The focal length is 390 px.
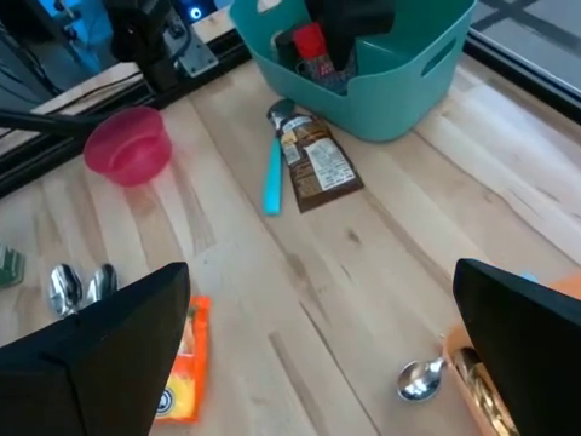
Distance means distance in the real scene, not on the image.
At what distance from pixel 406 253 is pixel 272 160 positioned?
19.9cm

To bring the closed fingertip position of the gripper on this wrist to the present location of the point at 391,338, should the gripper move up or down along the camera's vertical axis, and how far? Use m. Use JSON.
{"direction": "down", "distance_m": 0.091}

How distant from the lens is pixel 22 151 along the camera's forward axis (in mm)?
615

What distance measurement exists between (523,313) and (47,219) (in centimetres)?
60.7

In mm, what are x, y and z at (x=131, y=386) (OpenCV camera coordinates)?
(-31, 33, 77)

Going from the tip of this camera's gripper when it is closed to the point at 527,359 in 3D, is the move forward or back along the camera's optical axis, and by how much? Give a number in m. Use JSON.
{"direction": "back", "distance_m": 0.029}

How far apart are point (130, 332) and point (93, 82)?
2.483 feet

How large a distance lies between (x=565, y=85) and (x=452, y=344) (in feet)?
1.07

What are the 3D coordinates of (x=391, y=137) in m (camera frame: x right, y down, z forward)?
(0.120, -0.095, 0.465)

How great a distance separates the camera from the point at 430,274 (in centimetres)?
37.8

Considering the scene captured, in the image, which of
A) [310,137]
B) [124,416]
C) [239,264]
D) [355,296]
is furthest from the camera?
[310,137]

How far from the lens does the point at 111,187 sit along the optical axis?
55.2 centimetres

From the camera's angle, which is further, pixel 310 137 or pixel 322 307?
pixel 310 137

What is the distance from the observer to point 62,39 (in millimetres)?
2353

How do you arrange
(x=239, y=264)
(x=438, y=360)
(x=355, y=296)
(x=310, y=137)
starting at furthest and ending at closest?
1. (x=310, y=137)
2. (x=239, y=264)
3. (x=355, y=296)
4. (x=438, y=360)

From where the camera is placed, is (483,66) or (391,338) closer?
(391,338)

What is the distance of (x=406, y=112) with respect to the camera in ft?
1.42

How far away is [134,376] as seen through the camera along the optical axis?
0.08m

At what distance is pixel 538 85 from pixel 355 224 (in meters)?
0.27

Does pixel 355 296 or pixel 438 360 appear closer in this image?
pixel 438 360

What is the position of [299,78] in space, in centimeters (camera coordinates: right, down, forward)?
(1.1, -16.3, 45.8)

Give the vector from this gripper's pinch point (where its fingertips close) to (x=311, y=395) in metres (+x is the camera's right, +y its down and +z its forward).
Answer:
(0.007, 0.138, 0.237)

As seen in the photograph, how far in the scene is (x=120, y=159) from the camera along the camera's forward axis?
1.887ft

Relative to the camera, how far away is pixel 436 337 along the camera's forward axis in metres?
0.35

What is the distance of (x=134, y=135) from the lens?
0.58 m

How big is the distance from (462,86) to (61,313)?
553 millimetres

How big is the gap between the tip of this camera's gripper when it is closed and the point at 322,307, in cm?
28.7
